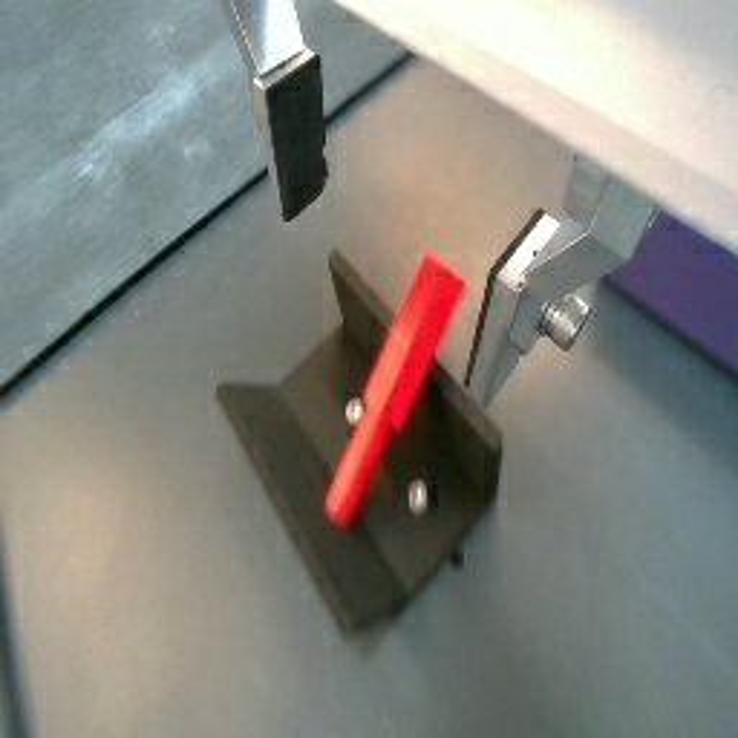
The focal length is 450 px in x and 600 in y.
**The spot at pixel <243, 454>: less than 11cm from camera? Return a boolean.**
False

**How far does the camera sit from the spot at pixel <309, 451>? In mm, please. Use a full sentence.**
Seen from the camera, the spot at pixel <309, 451> lies at a depth of 239mm.

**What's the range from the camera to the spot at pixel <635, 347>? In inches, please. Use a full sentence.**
The distance from the camera to the spot at pixel <635, 347> is 9.5in.

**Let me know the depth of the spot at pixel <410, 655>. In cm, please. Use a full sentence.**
The camera sees the spot at pixel <410, 655> at a depth of 19.8cm.

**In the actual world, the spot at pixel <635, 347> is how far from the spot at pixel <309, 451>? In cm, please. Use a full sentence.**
Measured point to point, the spot at pixel <635, 347> and the spot at pixel <309, 451> are 18.0cm apart.

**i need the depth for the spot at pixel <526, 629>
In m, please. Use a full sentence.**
Along the camera's viewing axis, the spot at pixel <526, 629> is 0.194m out.

